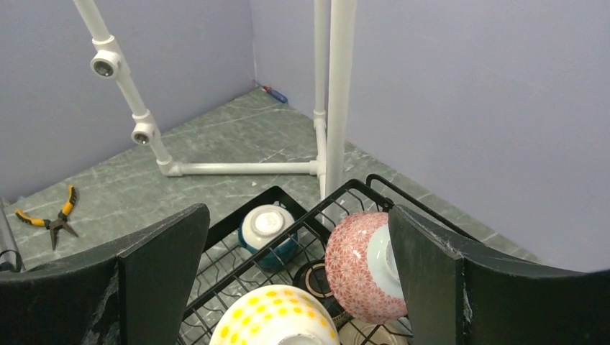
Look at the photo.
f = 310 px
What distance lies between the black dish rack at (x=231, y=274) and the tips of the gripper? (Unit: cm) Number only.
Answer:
19.3
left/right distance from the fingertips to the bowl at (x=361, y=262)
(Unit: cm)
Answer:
right: 5.2
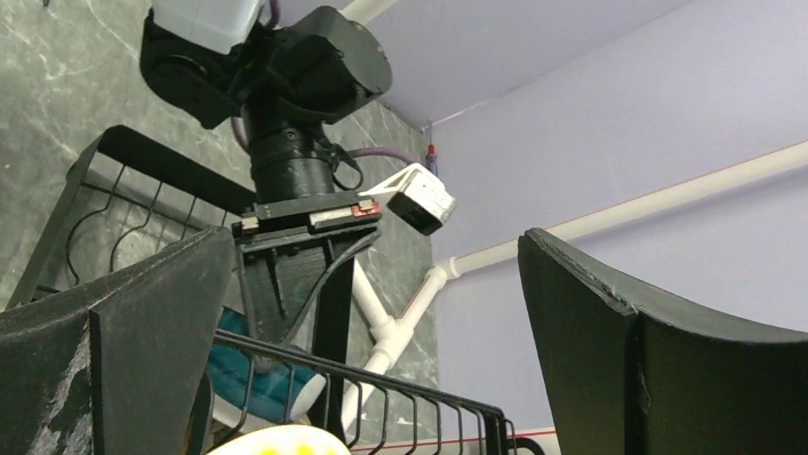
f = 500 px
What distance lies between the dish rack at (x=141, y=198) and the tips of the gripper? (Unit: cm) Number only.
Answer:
39.3
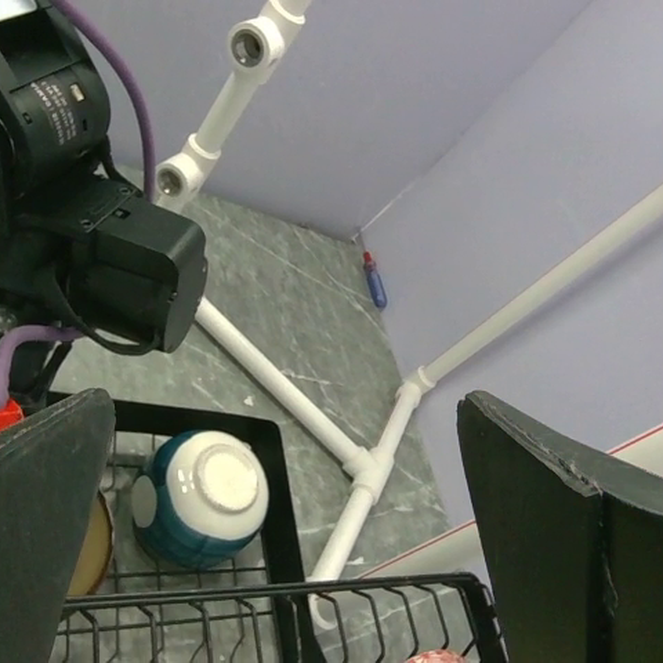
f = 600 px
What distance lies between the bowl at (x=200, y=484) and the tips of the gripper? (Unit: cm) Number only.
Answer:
34.8
